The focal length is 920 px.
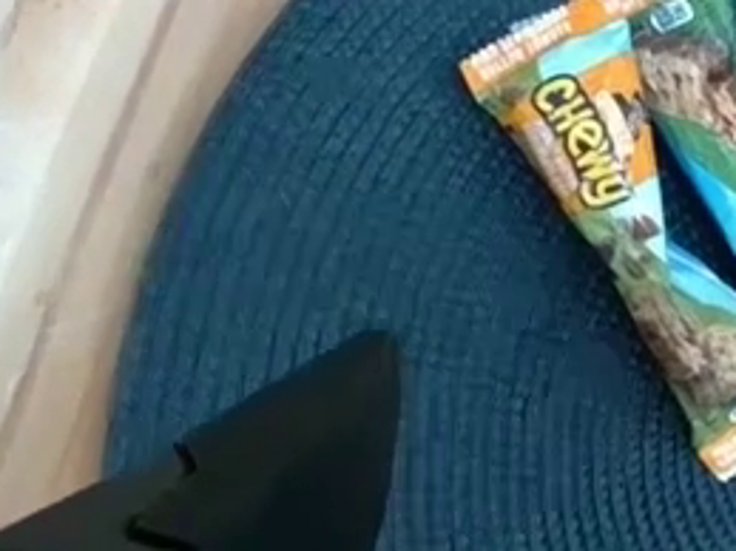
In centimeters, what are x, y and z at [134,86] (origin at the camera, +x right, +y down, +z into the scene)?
(-4.8, -4.0, 20.5)

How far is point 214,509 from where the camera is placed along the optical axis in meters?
0.07

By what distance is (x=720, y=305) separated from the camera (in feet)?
0.74

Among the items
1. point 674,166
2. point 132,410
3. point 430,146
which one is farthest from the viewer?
point 674,166

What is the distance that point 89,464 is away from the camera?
19.8 centimetres

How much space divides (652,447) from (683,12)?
0.386 ft

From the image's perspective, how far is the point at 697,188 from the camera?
24.2 centimetres

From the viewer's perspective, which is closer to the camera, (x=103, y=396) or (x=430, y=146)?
(x=103, y=396)

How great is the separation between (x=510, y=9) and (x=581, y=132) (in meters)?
0.04

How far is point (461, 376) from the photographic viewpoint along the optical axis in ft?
0.73

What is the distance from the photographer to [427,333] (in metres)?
0.22

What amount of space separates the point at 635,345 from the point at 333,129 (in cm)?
9.9

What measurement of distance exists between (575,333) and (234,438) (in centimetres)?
16.9

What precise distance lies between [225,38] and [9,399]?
0.09m

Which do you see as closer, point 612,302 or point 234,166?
point 234,166

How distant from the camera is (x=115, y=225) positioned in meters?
0.20

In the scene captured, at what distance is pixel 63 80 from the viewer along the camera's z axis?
0.659 ft

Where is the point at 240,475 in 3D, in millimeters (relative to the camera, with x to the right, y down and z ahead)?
(-9, 15, 73)

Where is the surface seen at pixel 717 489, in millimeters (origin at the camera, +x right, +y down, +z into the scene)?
(98, 61, 249)

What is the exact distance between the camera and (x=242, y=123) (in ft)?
0.69

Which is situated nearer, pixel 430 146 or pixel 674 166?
pixel 430 146

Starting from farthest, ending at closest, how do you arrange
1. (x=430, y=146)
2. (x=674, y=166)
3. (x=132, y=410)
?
(x=674, y=166) → (x=430, y=146) → (x=132, y=410)
